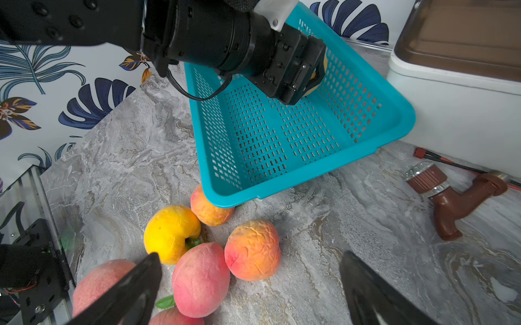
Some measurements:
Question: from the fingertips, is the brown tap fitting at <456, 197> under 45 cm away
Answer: yes

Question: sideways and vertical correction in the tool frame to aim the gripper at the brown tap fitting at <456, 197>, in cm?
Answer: 25.1 cm to the right, then 5.2 cm down

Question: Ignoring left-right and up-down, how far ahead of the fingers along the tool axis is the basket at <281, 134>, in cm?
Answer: 27.6 cm

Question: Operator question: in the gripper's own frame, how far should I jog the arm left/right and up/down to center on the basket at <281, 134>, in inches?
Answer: 2.1 in to the right, then 1.2 in down

